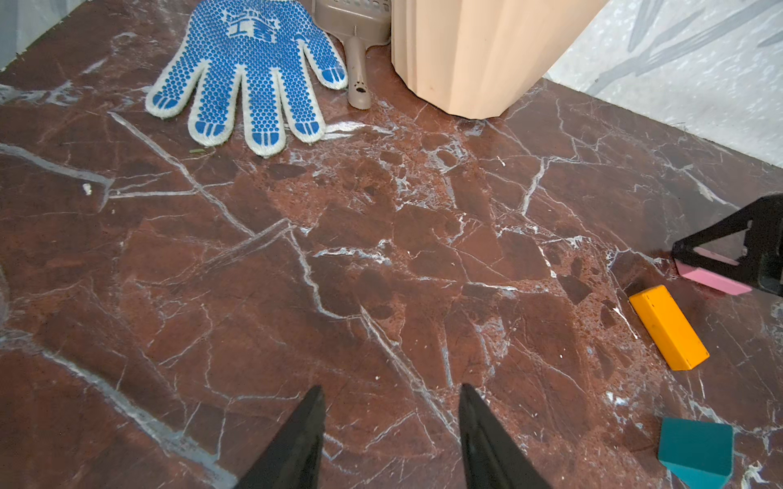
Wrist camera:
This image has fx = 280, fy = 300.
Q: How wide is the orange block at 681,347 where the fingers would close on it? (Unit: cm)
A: The orange block at 681,347: about 3.1 cm.
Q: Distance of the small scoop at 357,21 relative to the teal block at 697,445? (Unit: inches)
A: Roughly 16.6 in.
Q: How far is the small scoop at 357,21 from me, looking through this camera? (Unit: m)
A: It's about 0.283 m away.
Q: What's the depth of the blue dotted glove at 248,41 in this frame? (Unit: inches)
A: It's roughly 9.9 in from the lens.
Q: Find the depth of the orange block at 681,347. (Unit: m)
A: Roughly 0.217 m from the viewpoint.
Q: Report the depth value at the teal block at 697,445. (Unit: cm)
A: Estimated at 17.7 cm.
